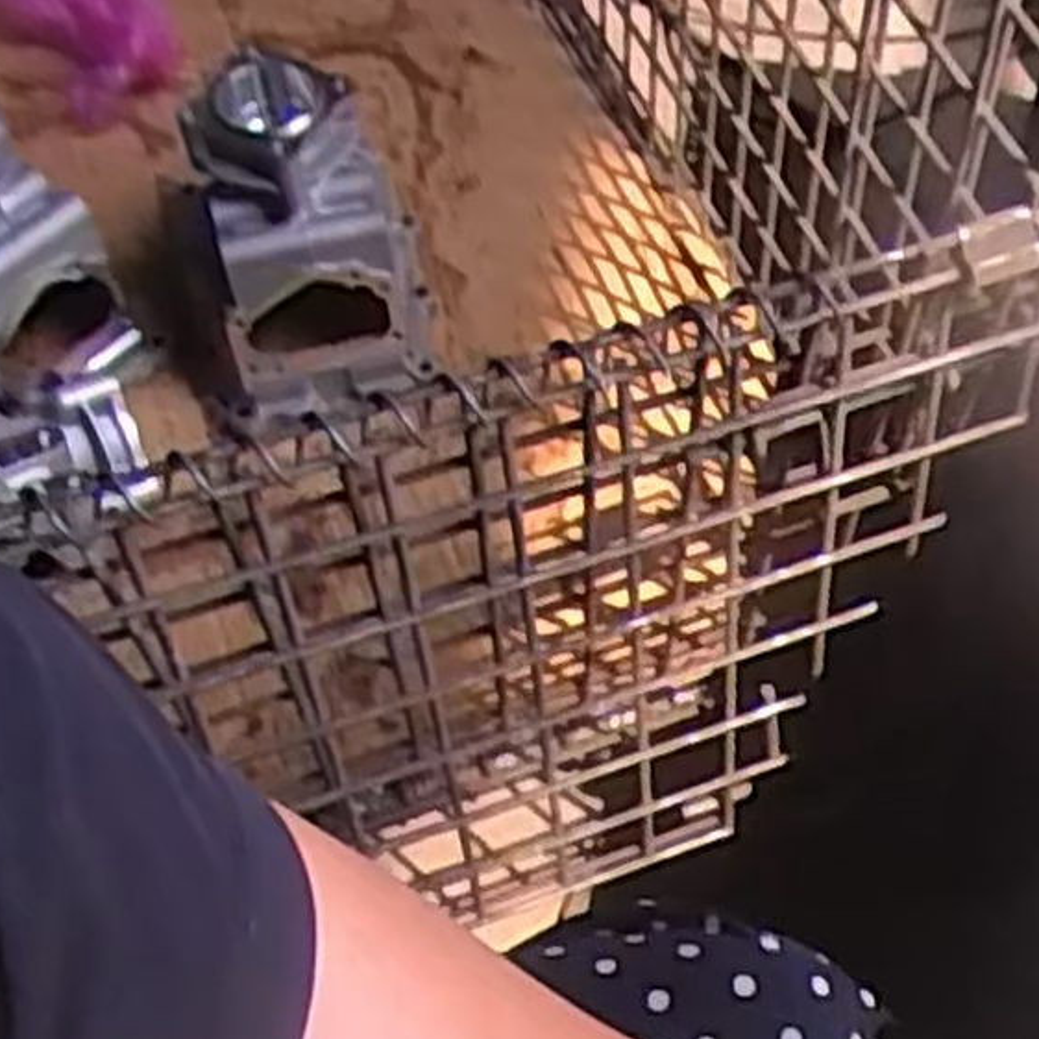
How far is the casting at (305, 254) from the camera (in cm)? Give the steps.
Endpoints: (251, 47), (332, 410)
Real span ≈ 24.9 cm
Span in the image = sqrt((332 - 251)^2 + (410 - 47)^2) = 372 px
Focal length ≈ 1470 px
Depth = focal length * real span / span in the image = 1470 * 24.9 / 372 = 98.4 cm
